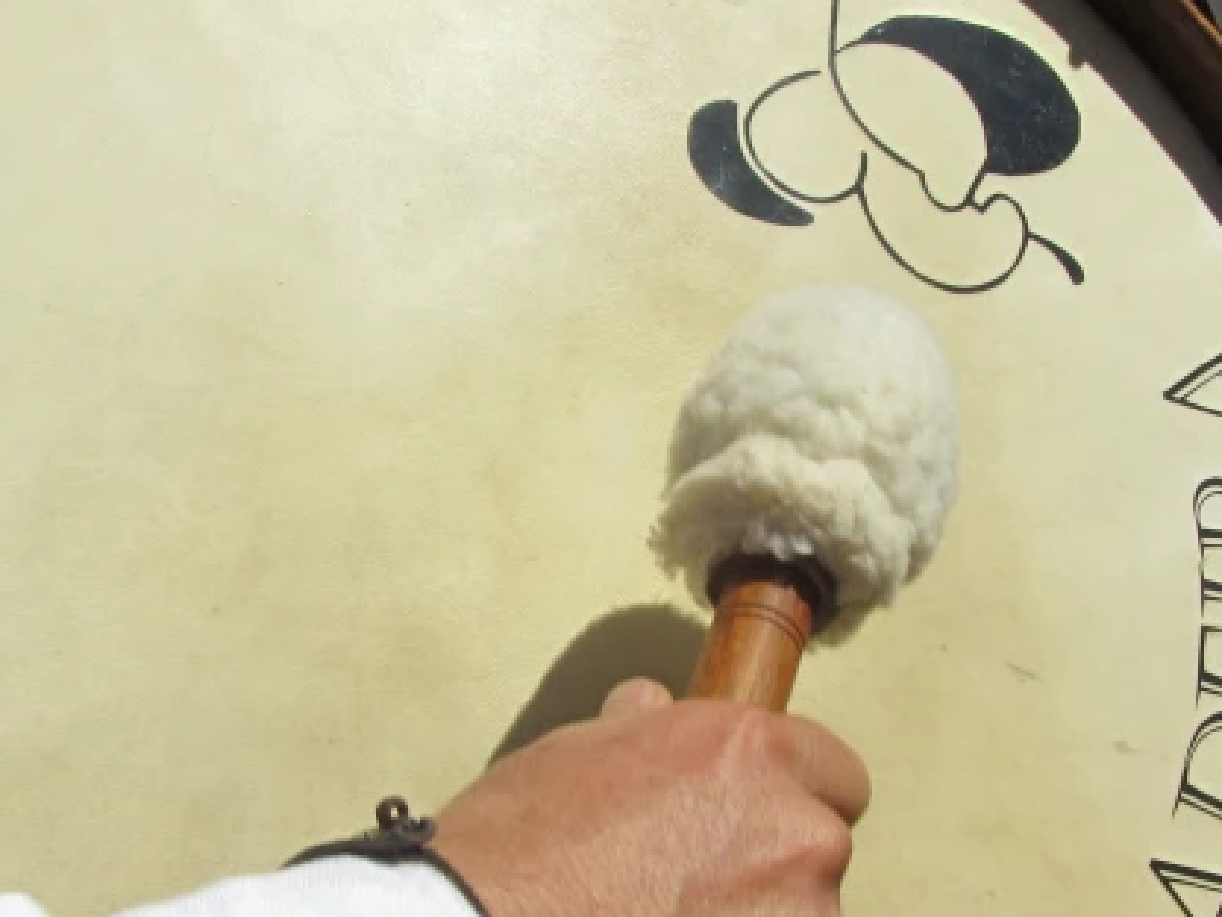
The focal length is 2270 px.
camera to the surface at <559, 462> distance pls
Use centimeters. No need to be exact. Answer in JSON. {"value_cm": 59}
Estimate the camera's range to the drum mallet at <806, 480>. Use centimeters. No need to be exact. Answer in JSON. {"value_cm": 52}
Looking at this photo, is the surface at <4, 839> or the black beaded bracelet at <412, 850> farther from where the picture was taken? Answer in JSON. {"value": "surface at <4, 839>"}
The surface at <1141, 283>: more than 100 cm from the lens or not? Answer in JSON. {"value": false}
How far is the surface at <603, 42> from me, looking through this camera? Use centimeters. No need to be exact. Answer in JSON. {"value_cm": 63}
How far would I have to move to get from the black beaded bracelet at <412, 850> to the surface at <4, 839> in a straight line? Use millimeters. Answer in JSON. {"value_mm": 125}
